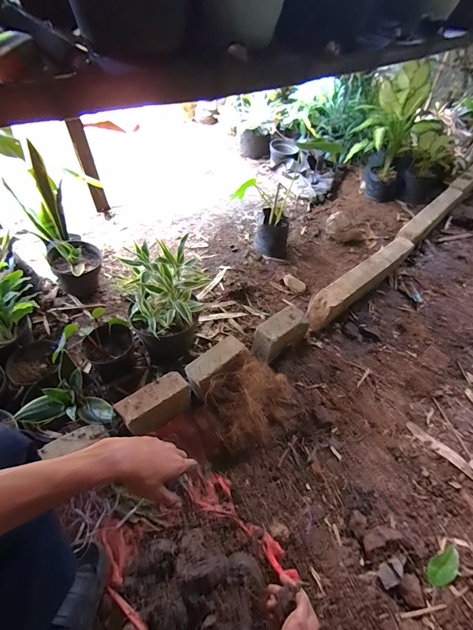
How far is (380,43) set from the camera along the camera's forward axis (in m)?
0.76

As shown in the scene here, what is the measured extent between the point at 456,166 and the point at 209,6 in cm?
191.1

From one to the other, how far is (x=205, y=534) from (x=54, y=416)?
1.451 feet

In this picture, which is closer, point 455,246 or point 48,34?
point 48,34

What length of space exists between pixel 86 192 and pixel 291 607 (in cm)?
141.2

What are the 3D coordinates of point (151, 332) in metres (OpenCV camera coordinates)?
(-0.232, 0.047, 0.824)

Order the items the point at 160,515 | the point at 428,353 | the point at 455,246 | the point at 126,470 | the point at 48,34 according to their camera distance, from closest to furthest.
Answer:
the point at 126,470
the point at 48,34
the point at 160,515
the point at 428,353
the point at 455,246

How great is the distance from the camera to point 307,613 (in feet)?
1.61

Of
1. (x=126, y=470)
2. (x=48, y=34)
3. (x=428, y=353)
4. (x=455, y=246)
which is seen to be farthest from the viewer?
(x=455, y=246)

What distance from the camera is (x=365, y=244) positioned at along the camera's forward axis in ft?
4.73

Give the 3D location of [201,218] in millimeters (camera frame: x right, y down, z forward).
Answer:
(-170, -467, 1466)

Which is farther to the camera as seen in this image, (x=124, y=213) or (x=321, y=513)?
(x=124, y=213)

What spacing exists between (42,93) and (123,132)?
7.244ft

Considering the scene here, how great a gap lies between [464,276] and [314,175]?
0.92 meters

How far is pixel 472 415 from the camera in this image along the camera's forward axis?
914mm

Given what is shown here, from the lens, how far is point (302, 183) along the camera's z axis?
165.5 cm

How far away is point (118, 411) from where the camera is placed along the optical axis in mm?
734

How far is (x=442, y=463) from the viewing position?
811 millimetres

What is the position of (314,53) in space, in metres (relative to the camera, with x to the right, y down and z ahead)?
(0.181, -0.603, 0.696)

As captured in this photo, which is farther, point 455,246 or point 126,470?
point 455,246

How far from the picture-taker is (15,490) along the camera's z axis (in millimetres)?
304

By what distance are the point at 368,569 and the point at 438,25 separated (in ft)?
4.59

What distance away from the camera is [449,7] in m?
0.90
